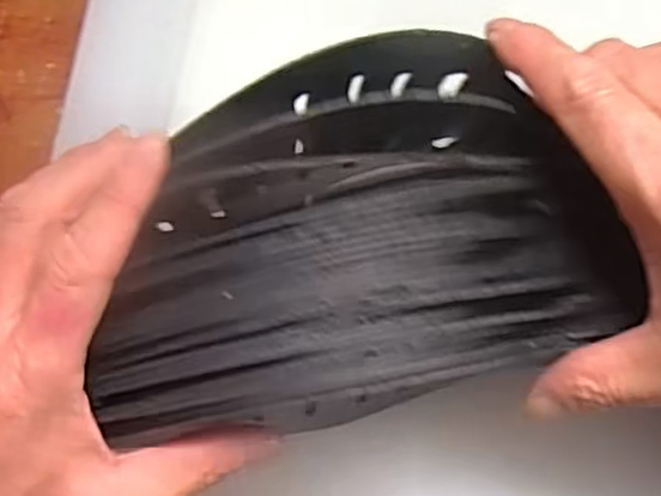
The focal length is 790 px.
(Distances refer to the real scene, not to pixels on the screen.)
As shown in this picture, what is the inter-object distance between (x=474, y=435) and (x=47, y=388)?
0.181 metres

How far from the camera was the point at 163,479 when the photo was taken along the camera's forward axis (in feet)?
0.848

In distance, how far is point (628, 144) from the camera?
232mm

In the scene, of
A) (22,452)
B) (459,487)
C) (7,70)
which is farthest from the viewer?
(7,70)

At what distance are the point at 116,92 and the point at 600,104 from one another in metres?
0.208

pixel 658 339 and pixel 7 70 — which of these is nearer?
pixel 658 339

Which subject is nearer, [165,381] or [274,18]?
[165,381]

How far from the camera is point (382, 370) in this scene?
23.9 centimetres

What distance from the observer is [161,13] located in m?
0.355

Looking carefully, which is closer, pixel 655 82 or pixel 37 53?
pixel 655 82

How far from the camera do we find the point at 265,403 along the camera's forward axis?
0.247 metres

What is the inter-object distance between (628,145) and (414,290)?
0.073 meters

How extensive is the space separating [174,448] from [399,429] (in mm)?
106

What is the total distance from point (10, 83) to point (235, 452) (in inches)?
9.20

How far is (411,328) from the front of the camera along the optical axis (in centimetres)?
24.1

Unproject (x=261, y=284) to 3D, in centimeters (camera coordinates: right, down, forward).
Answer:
(-2.1, 1.1, 24.0)

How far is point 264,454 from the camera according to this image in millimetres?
270

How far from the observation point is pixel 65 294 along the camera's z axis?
23.1 cm

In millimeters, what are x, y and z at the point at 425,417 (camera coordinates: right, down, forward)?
(39, 71, 331)

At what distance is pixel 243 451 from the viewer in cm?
26.7

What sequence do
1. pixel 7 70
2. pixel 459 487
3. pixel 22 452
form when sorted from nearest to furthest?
1. pixel 22 452
2. pixel 459 487
3. pixel 7 70

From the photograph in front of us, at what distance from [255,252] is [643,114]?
4.73 inches

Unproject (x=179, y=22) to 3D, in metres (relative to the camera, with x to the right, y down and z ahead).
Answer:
(-0.069, -0.102, 0.353)
